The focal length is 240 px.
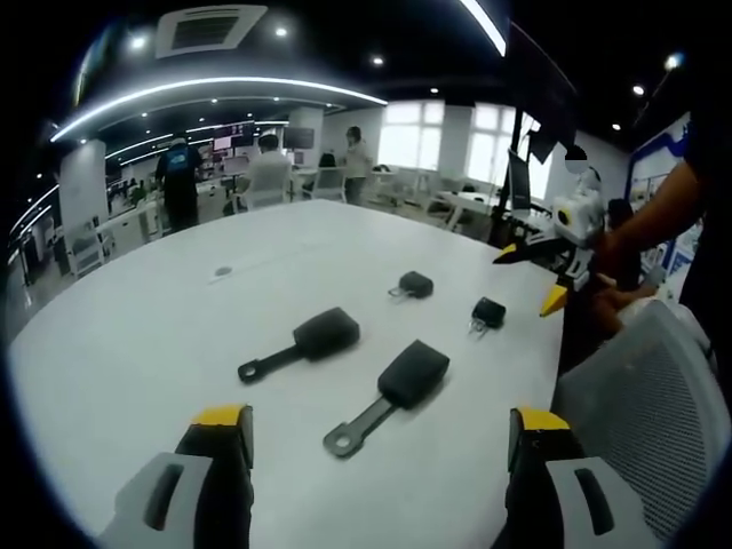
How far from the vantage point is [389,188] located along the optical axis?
13.560ft

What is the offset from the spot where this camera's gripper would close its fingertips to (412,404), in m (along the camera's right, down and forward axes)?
(0.033, 0.054, 0.110)

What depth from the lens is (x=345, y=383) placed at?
0.249 metres

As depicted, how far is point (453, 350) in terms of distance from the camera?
0.307 m

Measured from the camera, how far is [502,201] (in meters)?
0.819

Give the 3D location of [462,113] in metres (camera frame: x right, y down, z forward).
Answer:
(1.658, -3.465, 3.496)

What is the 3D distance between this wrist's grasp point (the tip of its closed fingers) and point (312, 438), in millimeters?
121

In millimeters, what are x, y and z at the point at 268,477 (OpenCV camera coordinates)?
(-92, 156, 145)

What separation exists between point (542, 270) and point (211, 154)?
4.510 metres

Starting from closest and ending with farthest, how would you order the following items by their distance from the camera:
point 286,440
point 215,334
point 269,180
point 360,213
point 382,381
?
point 286,440 → point 382,381 → point 215,334 → point 360,213 → point 269,180

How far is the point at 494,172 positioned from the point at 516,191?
12.375 feet

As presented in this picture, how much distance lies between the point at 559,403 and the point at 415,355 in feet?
0.714

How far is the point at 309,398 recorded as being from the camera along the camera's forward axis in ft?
0.743

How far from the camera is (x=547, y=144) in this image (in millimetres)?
1149

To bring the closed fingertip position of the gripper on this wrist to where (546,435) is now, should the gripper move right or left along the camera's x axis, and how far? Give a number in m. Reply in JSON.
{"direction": "right", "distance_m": 0.064}

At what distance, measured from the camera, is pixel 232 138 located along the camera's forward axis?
2887 millimetres

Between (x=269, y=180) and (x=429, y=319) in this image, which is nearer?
(x=429, y=319)

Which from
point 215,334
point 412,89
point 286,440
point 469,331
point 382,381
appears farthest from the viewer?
point 412,89

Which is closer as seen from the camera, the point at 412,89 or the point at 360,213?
the point at 360,213

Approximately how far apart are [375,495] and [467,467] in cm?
8.7

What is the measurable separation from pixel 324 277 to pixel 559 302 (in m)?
0.399

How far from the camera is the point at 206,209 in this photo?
2.240 meters

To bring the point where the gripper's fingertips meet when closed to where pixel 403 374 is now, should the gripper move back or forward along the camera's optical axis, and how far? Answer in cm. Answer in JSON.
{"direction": "forward", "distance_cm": 12.0}

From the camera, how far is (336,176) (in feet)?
9.517

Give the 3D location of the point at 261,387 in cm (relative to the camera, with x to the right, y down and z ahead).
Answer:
(-12.5, 10.2, 22.7)

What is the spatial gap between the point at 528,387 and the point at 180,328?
0.498 metres

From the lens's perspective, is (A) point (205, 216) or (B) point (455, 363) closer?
(B) point (455, 363)
